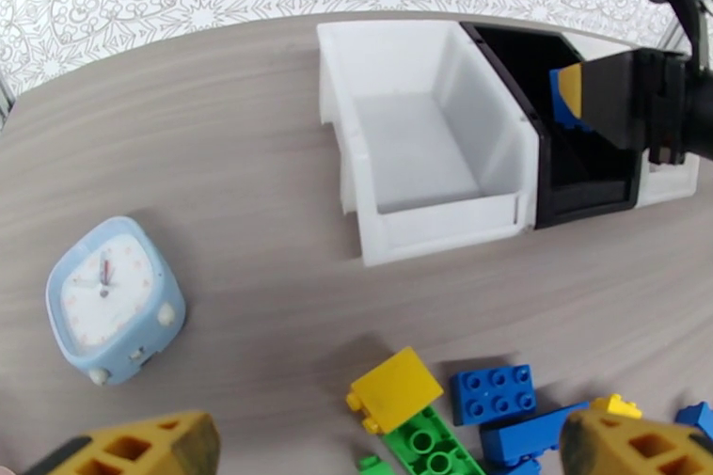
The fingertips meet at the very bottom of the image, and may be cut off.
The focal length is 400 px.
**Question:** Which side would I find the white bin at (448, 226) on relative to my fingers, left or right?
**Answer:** Right

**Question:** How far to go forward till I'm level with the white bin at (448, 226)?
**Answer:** About 15.9 centimeters

